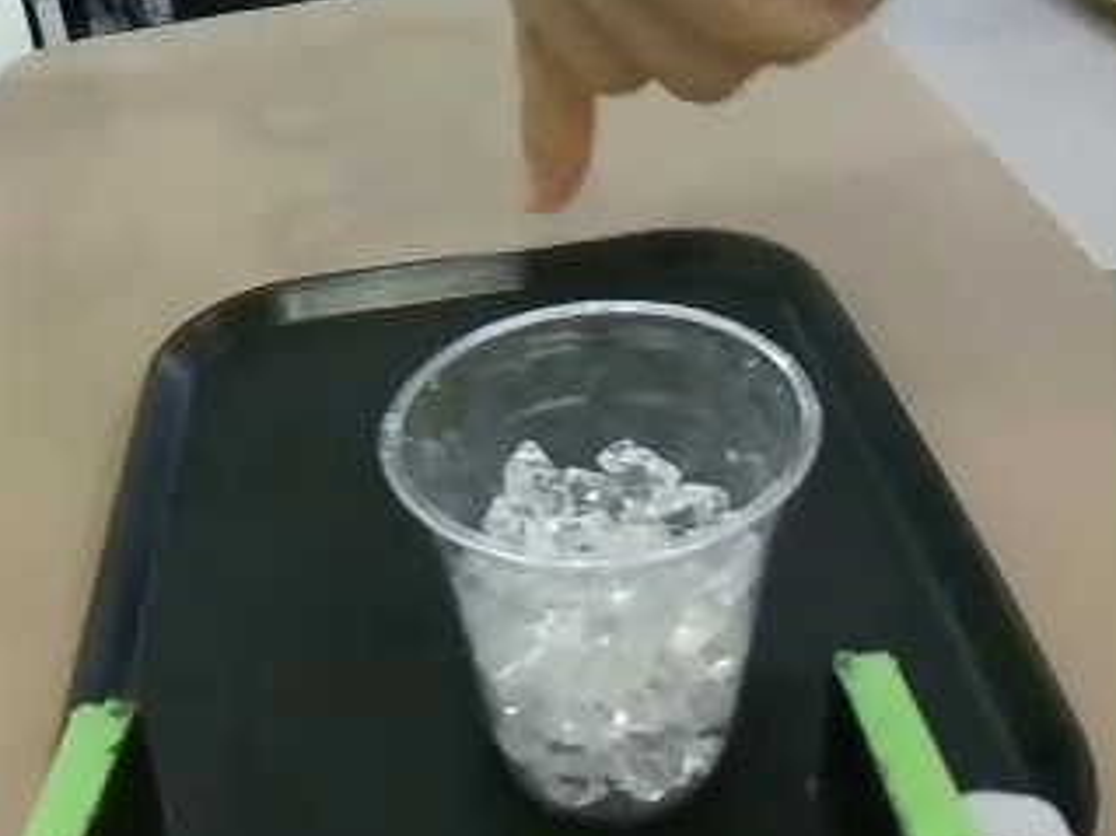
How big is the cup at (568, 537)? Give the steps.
Actual size ≈ 11.3 cm
Opposite edges: (501, 753), (642, 302)
Size in the image = √((642 − 501)² + (753 − 302)²) = 473 px
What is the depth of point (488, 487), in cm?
29.3
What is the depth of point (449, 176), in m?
0.620
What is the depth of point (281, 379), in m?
0.488
